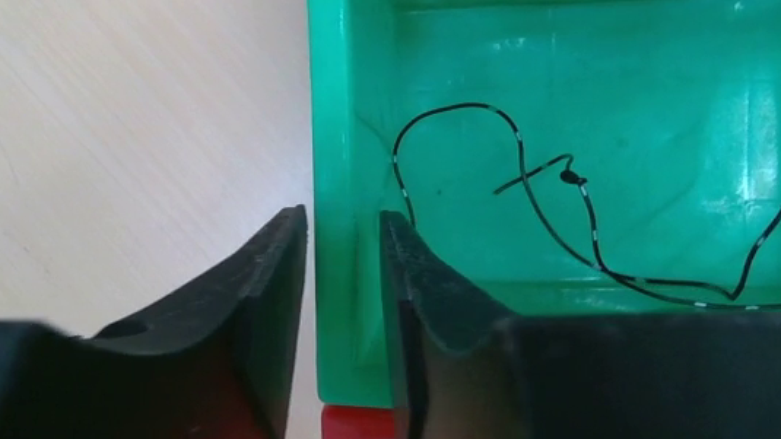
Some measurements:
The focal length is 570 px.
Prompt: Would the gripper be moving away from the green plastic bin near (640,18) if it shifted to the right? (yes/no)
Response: no

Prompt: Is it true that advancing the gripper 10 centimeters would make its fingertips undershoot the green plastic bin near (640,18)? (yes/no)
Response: no

